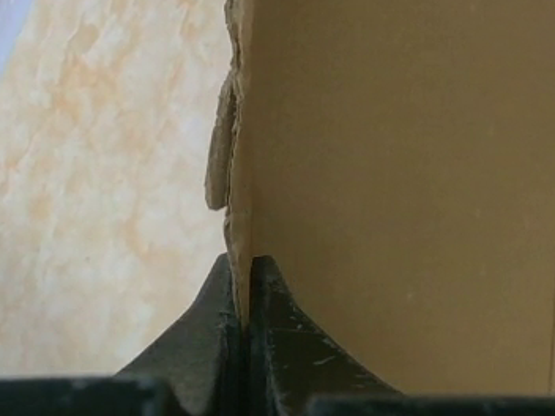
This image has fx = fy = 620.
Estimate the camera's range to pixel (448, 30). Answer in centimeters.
Its depth is about 21.2 centimeters.

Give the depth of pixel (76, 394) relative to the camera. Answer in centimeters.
Estimated at 3.4 centimeters.

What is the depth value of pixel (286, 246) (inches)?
Its depth is about 6.4 inches.

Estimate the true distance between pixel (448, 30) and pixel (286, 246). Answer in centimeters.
Looks like 10.4 centimeters.

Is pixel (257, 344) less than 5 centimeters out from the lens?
no

